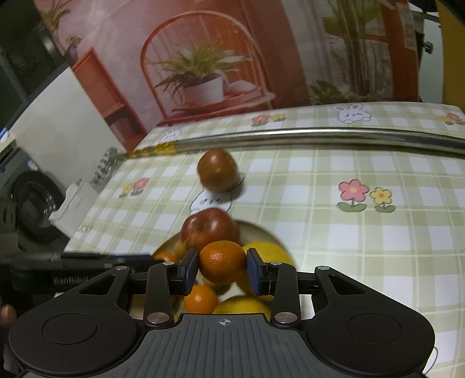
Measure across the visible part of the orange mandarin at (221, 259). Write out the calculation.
Physical size ≈ 2.7 cm
Edge pixels: (220, 240), (224, 283)
Size in the image = √((224 - 220)² + (283 - 240)²) = 43 px
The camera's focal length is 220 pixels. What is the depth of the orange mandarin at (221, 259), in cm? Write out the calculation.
Distance = focal length × physical size / size in the image = 220 × 2.7 / 43 = 13.8 cm
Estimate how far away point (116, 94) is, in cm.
72.5
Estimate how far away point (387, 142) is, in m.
0.253
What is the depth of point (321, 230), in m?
0.234
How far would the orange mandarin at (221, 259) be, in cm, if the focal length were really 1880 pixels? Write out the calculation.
Distance = focal length × physical size / size in the image = 1880 × 2.7 / 43 = 118.0 cm
